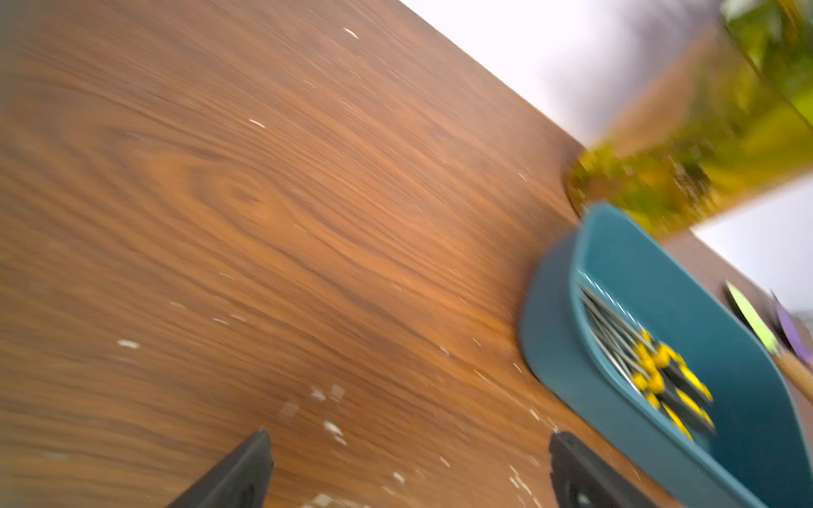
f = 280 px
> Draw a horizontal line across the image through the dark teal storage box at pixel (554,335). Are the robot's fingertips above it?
No.
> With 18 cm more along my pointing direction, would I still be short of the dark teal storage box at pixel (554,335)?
No.
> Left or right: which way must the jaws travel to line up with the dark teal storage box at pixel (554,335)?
The answer is right.
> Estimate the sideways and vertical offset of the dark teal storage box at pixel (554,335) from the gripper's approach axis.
It's 9.6 cm right and 2.8 cm down.
